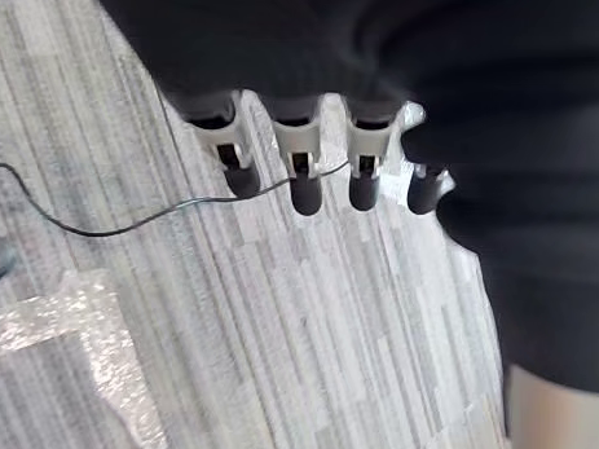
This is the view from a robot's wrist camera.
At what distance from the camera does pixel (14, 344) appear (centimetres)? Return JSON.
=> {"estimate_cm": 51.8}
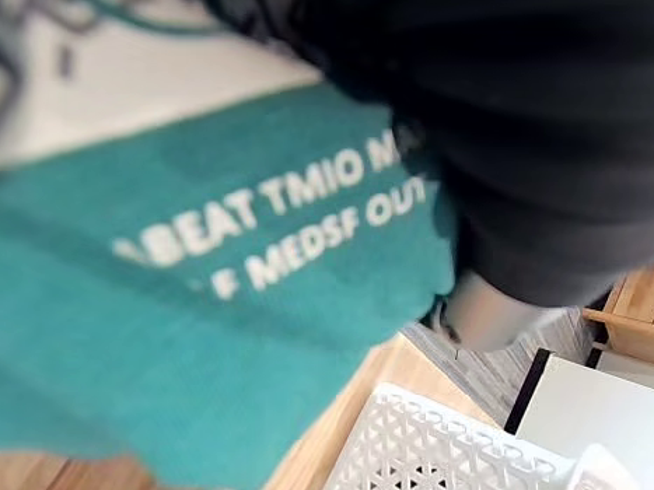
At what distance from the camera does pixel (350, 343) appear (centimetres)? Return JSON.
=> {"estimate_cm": 7.1}
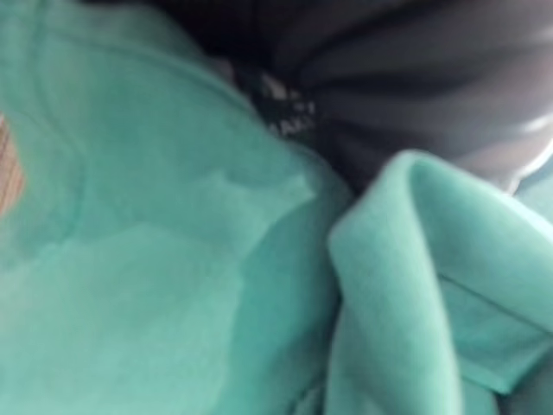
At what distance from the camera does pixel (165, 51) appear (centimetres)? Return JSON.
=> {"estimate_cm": 6.0}
